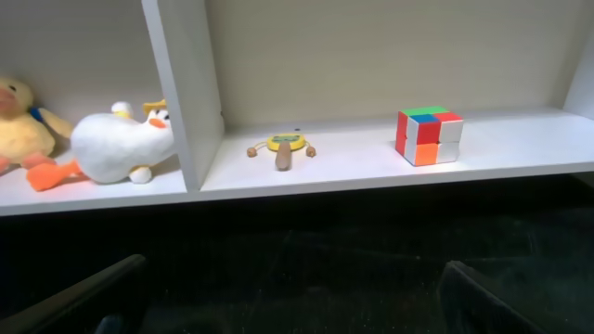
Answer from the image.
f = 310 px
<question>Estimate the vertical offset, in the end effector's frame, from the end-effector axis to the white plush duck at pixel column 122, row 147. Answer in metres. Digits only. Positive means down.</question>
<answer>0.051</answer>
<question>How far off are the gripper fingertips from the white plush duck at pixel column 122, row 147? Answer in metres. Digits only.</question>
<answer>0.278</answer>
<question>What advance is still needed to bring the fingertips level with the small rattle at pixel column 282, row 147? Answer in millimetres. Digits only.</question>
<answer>279</answer>
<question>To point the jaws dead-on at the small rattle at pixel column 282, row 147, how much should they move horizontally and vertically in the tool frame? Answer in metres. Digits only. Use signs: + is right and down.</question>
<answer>(-0.022, 0.085)</answer>
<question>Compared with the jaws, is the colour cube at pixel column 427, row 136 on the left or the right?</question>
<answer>right</answer>
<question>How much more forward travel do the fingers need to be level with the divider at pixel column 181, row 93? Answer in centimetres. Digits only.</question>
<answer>21.0</answer>
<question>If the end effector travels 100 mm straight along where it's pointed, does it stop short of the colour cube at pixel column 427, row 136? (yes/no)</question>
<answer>Yes.</answer>
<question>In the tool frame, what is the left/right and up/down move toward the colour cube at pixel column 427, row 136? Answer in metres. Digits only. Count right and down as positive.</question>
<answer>(0.134, 0.047)</answer>
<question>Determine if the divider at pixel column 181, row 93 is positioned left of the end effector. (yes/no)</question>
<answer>Yes.</answer>
